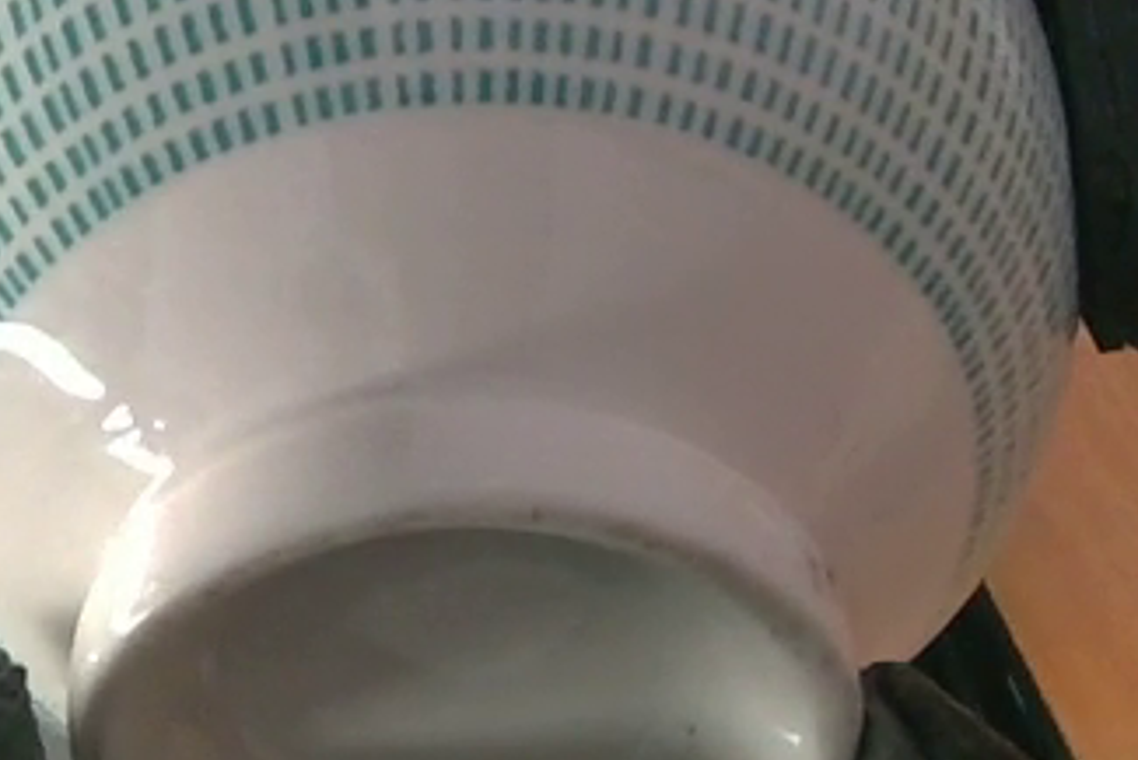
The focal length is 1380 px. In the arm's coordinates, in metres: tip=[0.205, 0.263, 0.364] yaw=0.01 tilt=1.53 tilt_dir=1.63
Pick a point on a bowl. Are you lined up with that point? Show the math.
Bowl: pixel (456, 99)
Spot straight below the gripper: (440, 701)
Offset right in the picture ≈ 0.035 m
Offset up in the picture ≈ 0.008 m
Picture right, in the arm's axes = (cos(yaw), sin(yaw)) = (cos(0.01), sin(0.01)) = (1.000, 0.010)
Picture up, in the arm's axes = (-sin(yaw), cos(yaw)) = (-0.010, 1.000)
Move = offset right · picture right + offset up · picture up = 0.035 · (1.000, 0.010) + 0.008 · (-0.010, 1.000) = (0.035, 0.008) m
Target = tip + move = (0.205, 0.263) + (0.035, 0.008) = (0.240, 0.271) m
Distance to move = √(0.035² + 0.008²) = 0.036 m
Lined up (within 0.02 m)? 0.036 ≥ 0.02, so no
